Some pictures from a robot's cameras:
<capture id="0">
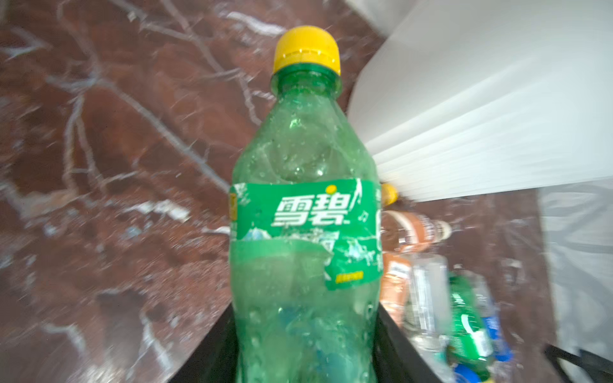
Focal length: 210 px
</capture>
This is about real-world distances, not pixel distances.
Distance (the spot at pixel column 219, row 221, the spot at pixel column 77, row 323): 13 cm.
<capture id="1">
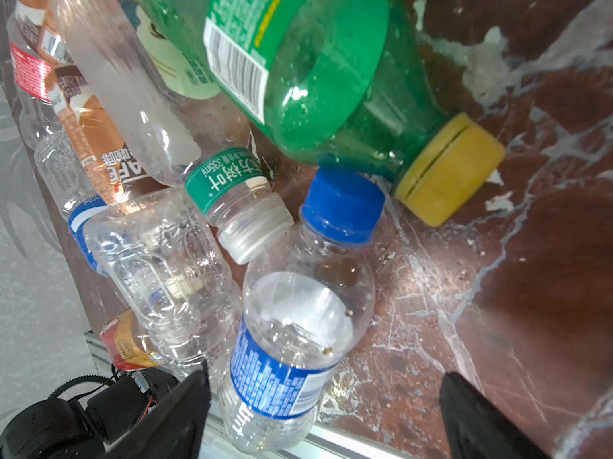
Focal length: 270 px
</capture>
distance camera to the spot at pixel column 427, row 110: 8 cm.
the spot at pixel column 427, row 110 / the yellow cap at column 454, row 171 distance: 2 cm.
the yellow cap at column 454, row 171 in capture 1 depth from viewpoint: 7 cm.
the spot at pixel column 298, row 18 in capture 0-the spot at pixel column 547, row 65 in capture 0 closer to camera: The spot at pixel column 547, row 65 in capture 0.
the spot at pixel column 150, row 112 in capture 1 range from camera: 13 cm.
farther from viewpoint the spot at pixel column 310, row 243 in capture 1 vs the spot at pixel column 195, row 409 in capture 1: The spot at pixel column 310, row 243 in capture 1.
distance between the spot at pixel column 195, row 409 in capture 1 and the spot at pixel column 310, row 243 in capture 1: 6 cm.
